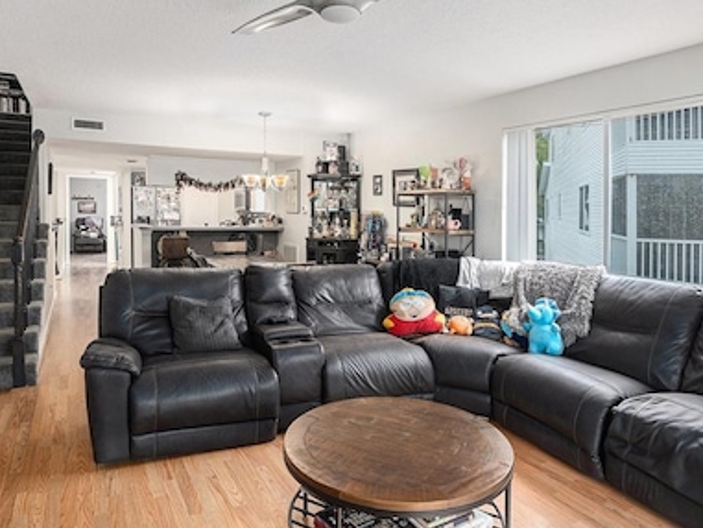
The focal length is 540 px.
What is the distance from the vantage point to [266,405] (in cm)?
309

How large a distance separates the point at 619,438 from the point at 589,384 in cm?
32

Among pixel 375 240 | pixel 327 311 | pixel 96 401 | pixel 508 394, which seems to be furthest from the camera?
pixel 375 240

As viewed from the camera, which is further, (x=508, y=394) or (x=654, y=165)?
(x=654, y=165)

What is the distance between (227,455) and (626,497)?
6.58 ft

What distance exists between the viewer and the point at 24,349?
161 inches

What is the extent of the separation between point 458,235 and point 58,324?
4680 mm

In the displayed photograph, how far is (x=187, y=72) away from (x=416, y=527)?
372 cm

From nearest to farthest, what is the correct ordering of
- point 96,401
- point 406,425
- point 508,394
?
point 406,425
point 96,401
point 508,394

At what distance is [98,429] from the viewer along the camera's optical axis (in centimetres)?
276

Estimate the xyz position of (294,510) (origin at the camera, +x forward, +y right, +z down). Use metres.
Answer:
(2.36, -0.25, 1.05)

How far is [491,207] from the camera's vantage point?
5294mm

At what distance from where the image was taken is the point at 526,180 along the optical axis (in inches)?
200

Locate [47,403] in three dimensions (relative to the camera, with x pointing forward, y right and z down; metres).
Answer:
(3.75, -2.11, 0.96)

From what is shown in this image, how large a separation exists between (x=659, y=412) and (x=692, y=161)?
2.13m

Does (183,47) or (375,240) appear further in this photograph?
(375,240)

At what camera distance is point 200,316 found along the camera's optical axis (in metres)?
3.38

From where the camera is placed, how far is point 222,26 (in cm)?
319

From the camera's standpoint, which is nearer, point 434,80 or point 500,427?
point 500,427

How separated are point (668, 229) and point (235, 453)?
3.35m

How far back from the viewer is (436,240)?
5.92 meters

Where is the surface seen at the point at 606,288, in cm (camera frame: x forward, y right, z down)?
(353, 163, 15)

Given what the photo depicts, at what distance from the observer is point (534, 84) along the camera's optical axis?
15.3 feet
